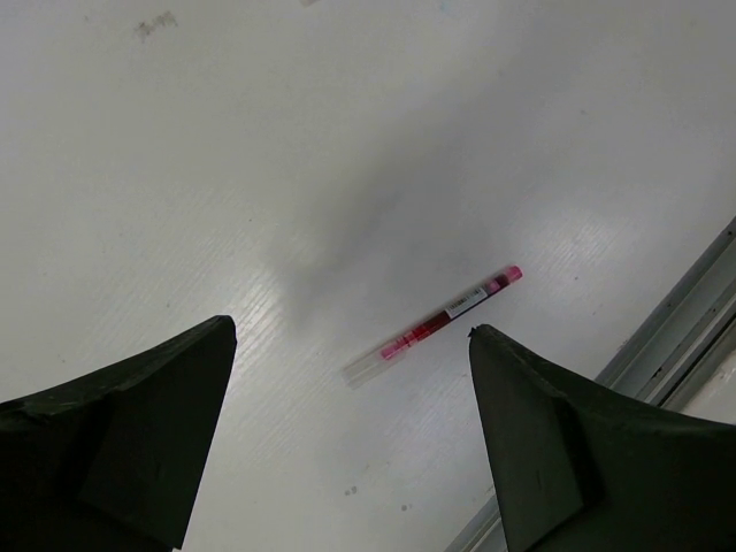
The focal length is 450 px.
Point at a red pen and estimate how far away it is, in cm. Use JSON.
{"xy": [374, 362], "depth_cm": 31.0}
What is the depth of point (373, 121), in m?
0.299
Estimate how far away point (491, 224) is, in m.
0.310
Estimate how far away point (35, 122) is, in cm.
28.4
